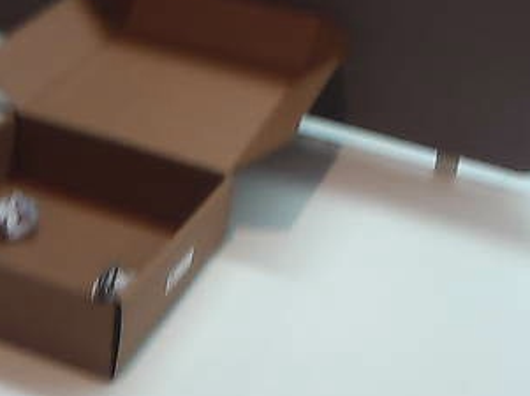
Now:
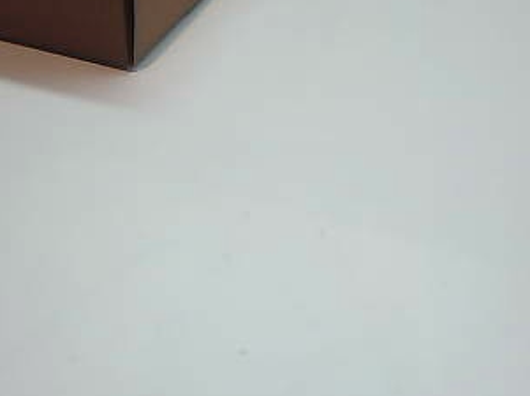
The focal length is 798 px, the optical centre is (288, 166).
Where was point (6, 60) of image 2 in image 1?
[20, 368]
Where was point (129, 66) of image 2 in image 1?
[112, 379]
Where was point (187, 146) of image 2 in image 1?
out of view
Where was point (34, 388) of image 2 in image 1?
out of view
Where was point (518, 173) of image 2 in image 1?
out of view
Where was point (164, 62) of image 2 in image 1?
[137, 372]
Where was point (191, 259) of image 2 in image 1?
out of view
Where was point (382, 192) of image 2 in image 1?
out of view
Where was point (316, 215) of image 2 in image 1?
out of view
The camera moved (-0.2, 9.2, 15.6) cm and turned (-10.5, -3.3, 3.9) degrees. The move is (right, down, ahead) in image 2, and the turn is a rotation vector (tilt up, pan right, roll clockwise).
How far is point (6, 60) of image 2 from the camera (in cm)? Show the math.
Match in image 1: (20, 368)
Lens distortion: small
Corrected for the turn = (20, 368) rotated by (10.5, 3.3, -3.9) degrees = (86, 231)
Parallax in y = 231 − 60 = 171 px
Pixels from centre = 231 − 166 = 65 px
Depth = (focal length × move down − pixels from centre × move ahead) / parallax = (798 × 9.2 − 65 × 15.6) / 171 = (7341.6 − 1014) / 171 = 6327.6 / 171 = 37.0 cm
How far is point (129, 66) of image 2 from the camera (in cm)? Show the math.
Match in image 1: (112, 379)
Lens distortion: small
Corrected for the turn = (112, 379) rotated by (10.5, 3.3, -3.9) degrees = (174, 236)
Parallax in y = 236 − 66 = 170 px
Pixels from centre = 236 − 166 = 70 px
Depth = (focal length × move down − pixels from centre × move ahead) / parallax = (798 × 9.2 − 70 × 15.6) / 170 = (7341.6 − 1092) / 170 = 6249.6 / 170 = 36.8 cm
